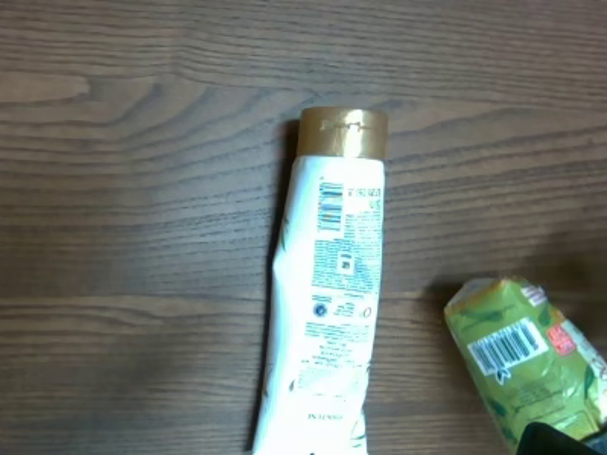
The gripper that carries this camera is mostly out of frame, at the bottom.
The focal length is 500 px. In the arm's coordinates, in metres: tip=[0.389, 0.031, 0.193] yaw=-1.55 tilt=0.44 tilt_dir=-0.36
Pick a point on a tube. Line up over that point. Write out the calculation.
Tube: pixel (309, 439)
Going straight down, the gripper lands at: (187, 315)
Error right in the image ≈ 0.070 m
Error up in the image ≈ -0.070 m
Image right, in the arm's axes = (cos(yaw), sin(yaw)) = (cos(-1.55), sin(-1.55)) = (0.021, -1.000)
Image up, in the arm's axes = (-sin(yaw), cos(yaw)) = (1.000, 0.021)
Move = error right * image right + error up * image up = 0.070 * (0.021, -1.000) + (-0.070) * (1.000, 0.021) = (-0.069, -0.071) m
Goal = tip + move = (0.389, 0.031) + (-0.069, -0.071) = (0.320, -0.040) m
Distance to move = sqrt((-0.069)^2 + (-0.071)^2) = 0.099 m
Already lined up (within 0.02 m)? 0.099 >= 0.02, so no
